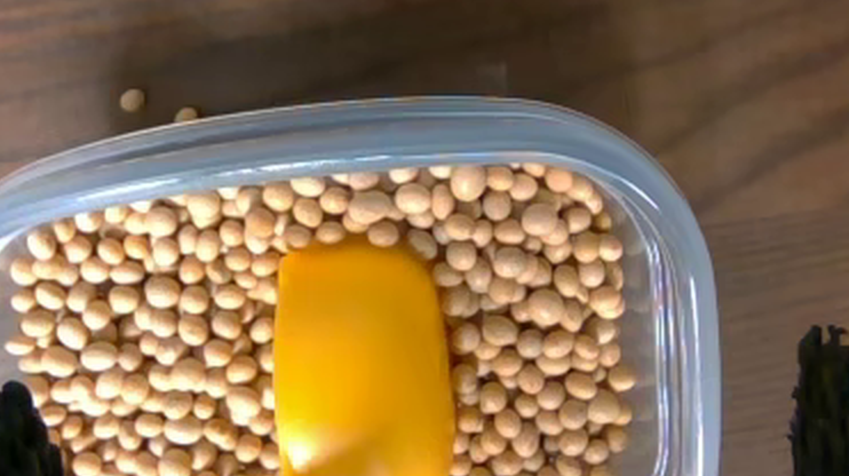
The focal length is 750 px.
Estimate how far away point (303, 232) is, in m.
0.16
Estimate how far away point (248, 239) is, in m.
0.16
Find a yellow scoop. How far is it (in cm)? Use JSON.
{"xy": [365, 397], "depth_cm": 15.1}
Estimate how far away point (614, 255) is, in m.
0.16
